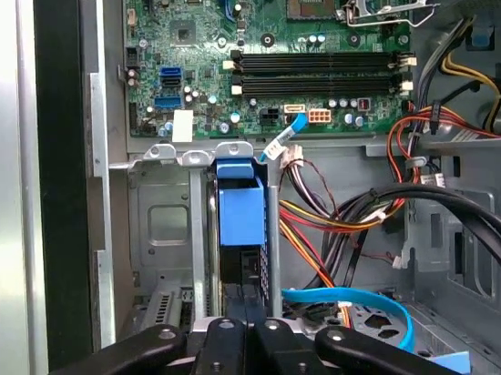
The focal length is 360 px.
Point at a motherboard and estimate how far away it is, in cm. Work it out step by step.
Location: (239, 38)
Edges: (126, 38), (409, 38)
Size in the image = 409 − 126 = 283 px
Real size ≈ 24.5 cm
Distance from the camera = focal length × real size ÷ size in the image = 360 × 24.5 ÷ 283 = 31.2 cm
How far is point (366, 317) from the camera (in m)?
0.29
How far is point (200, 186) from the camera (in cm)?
17.2
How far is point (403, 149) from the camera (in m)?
0.30
